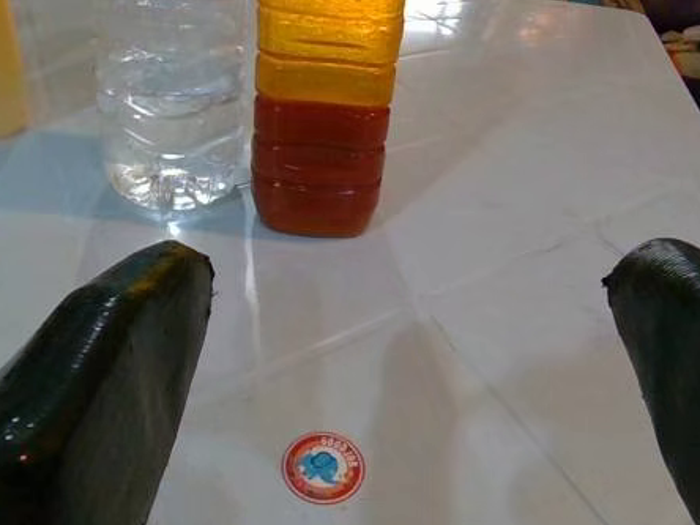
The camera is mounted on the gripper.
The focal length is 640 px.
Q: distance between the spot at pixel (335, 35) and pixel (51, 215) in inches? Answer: 5.6
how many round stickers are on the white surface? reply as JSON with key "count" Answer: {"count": 1}
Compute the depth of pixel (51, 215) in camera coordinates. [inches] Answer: 10.6
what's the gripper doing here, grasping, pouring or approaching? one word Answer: approaching
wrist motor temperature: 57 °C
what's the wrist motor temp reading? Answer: 57 °C
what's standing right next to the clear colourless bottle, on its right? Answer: bottle with orange and red sections
